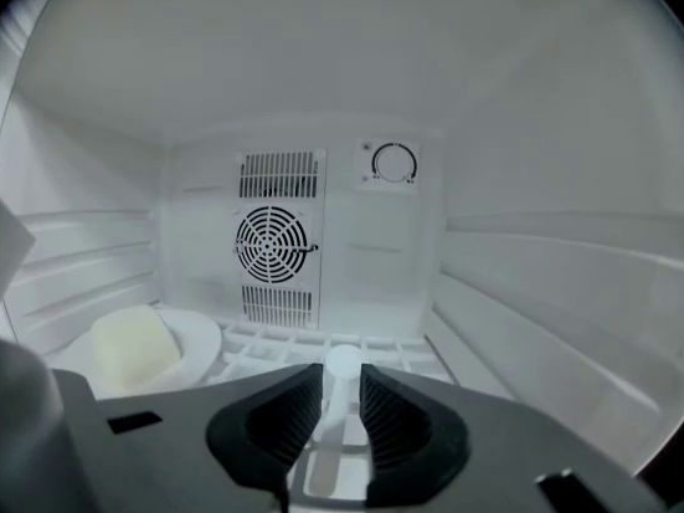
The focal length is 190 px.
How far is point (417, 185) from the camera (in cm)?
17.0
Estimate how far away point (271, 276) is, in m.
0.201
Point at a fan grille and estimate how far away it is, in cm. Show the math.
Position in the image: (271, 237)
Opposite edges: (271, 206), (271, 282)
Size in pixels = 282 − 206 = 76 px
Actual size ≈ 8.2 cm
Depth = focal length × actual size / size in pixels = 190 × 8.2 / 76 = 20.5 cm
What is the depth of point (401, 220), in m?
0.180
